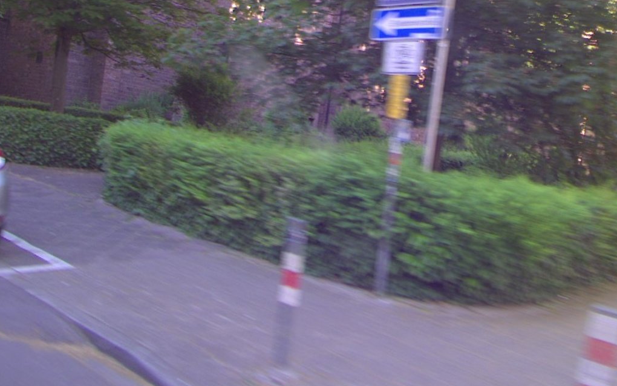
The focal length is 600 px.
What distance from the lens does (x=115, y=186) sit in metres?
9.01

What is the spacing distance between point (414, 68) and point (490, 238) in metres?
1.69

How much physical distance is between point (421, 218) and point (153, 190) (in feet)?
13.2

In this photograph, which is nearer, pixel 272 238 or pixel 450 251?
pixel 450 251

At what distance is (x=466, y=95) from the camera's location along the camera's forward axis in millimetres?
9605

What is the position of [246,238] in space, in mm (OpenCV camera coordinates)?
(-678, 490, 7003)

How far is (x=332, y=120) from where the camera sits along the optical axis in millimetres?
29949

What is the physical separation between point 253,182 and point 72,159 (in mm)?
7277

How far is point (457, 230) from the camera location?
5441mm

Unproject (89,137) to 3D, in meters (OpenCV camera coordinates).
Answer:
(-4.43, -1.12, 13.02)

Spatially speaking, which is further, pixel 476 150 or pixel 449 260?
pixel 476 150

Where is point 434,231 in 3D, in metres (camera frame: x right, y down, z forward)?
(1.20, 0.35, 5.56)

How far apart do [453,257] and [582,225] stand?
2153mm

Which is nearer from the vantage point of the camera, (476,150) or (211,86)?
(211,86)

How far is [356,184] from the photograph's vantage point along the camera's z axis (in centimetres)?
591

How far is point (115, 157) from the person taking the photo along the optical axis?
9.06 meters

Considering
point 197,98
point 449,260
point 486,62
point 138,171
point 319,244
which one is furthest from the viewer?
point 197,98

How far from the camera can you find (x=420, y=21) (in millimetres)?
5362

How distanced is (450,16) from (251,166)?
281 centimetres

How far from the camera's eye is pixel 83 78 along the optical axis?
26.6 m

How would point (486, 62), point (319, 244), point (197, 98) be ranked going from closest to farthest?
point (319, 244) → point (486, 62) → point (197, 98)

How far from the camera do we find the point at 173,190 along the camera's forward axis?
796 centimetres

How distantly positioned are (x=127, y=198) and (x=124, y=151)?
63 cm
